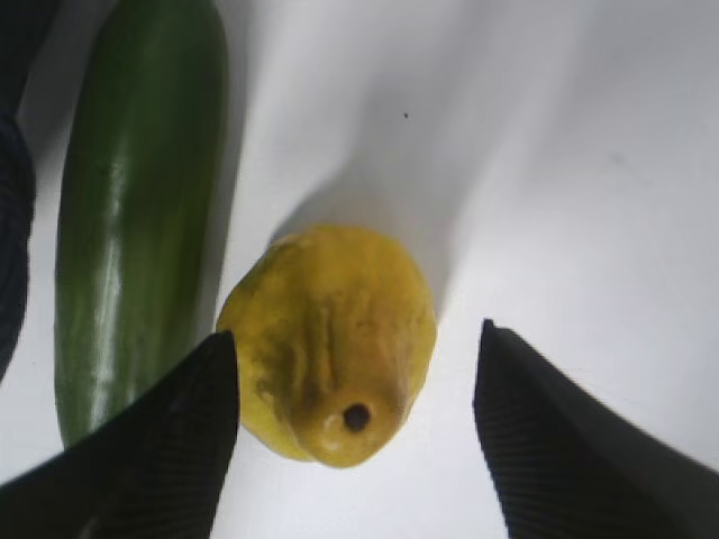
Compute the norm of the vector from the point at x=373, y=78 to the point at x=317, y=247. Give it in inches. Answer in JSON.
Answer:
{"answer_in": 2.4}
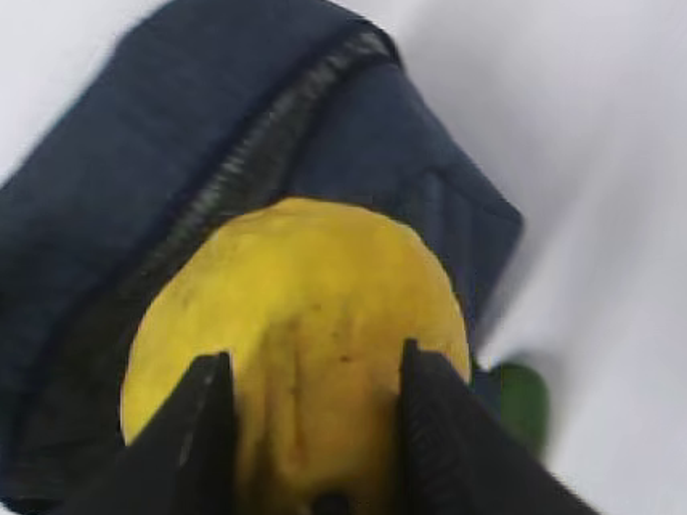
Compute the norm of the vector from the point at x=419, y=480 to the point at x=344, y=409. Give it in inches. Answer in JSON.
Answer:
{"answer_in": 0.7}
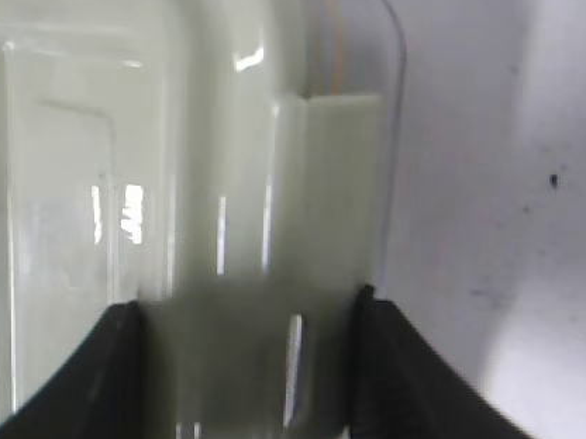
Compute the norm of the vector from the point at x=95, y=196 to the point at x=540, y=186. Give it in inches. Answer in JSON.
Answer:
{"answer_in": 3.2}
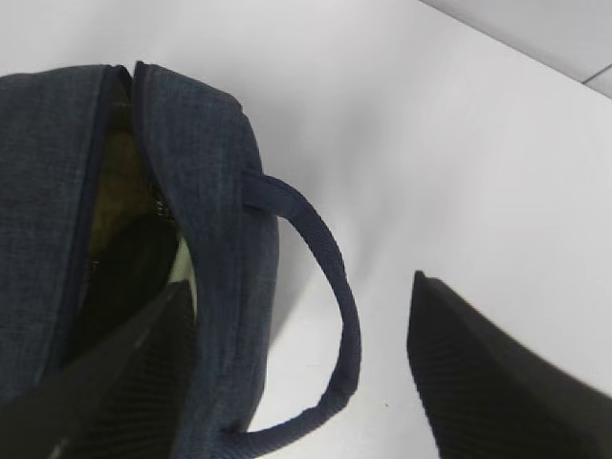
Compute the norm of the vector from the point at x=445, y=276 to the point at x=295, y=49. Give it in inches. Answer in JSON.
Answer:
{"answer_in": 8.7}
